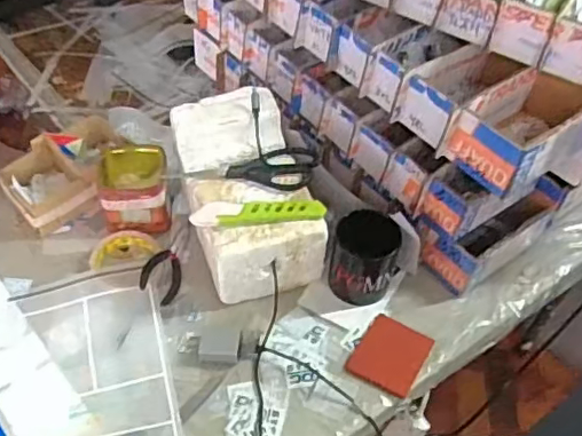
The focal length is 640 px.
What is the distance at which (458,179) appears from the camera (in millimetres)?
789

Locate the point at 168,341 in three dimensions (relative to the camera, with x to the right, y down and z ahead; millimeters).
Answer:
(-152, 153, 771)

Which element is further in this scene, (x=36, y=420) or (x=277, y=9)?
(x=277, y=9)

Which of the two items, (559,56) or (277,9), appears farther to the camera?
(277,9)

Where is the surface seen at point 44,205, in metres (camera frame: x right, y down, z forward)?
(-0.352, -0.018, 0.887)

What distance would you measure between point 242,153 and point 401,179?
208 millimetres

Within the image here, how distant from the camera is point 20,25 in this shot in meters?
1.300

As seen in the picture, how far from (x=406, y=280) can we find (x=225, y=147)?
29.9cm

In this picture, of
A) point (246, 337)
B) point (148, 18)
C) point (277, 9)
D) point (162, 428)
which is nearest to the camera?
point (162, 428)

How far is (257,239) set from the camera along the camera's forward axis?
752 millimetres

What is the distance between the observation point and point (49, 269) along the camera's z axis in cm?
84.6

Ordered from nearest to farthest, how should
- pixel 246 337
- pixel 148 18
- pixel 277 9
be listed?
pixel 246 337, pixel 277 9, pixel 148 18

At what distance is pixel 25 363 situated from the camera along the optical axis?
0.753 meters

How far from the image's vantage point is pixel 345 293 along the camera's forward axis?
0.810 metres

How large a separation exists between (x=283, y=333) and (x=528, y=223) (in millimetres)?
356

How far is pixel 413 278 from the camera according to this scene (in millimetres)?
856

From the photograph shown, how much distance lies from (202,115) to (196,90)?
1.014ft

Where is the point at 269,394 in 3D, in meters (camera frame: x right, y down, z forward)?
(-0.026, 0.209, 0.738)

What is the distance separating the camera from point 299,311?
81.8 cm

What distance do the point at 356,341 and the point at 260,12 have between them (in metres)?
0.501

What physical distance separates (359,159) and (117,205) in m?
0.330

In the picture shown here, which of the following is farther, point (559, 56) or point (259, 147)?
point (259, 147)

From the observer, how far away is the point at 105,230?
34.88 inches
